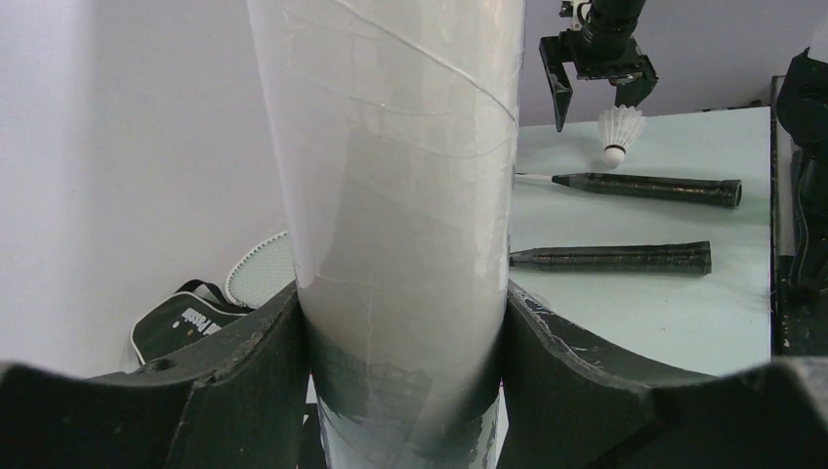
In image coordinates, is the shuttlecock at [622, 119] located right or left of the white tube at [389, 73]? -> Right
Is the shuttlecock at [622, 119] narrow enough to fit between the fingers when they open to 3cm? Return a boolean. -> False
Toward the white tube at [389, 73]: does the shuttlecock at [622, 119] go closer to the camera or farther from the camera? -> Closer
